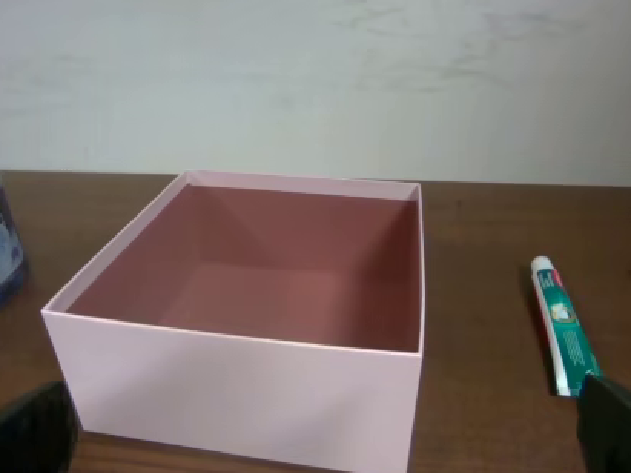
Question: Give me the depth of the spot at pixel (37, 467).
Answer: Close to 84 mm.

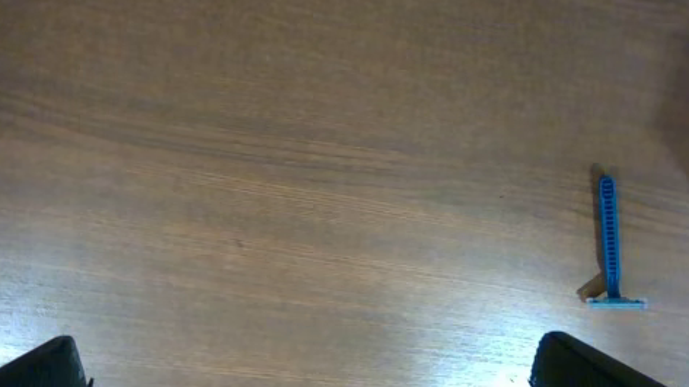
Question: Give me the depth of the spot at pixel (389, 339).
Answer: Close to 404 mm.

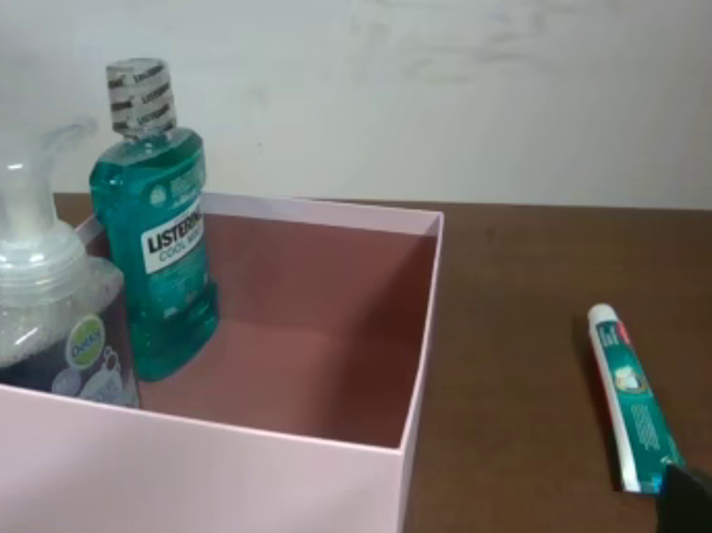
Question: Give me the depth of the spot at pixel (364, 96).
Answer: Close to 588 mm.

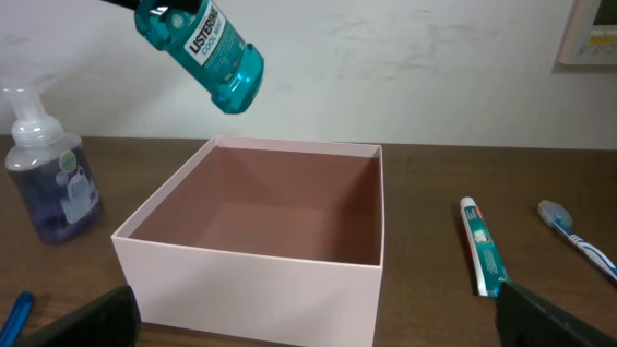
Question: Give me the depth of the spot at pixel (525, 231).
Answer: Close to 402 mm.

